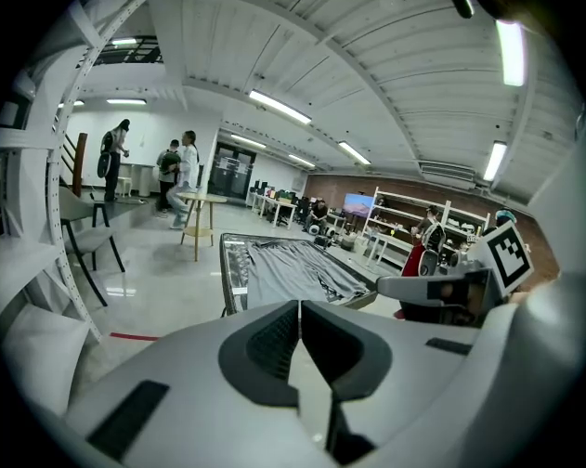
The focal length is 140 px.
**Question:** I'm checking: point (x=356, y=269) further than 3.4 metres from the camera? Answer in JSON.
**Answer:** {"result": false}

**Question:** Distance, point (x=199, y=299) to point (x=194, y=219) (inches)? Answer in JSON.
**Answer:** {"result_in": 95.5}

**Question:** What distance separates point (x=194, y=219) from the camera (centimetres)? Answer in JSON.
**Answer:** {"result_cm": 274.1}

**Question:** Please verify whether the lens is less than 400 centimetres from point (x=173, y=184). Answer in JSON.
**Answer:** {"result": true}

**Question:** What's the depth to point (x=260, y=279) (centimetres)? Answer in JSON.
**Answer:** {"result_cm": 43.3}

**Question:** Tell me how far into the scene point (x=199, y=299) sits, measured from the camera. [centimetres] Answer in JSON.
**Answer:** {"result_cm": 96.5}

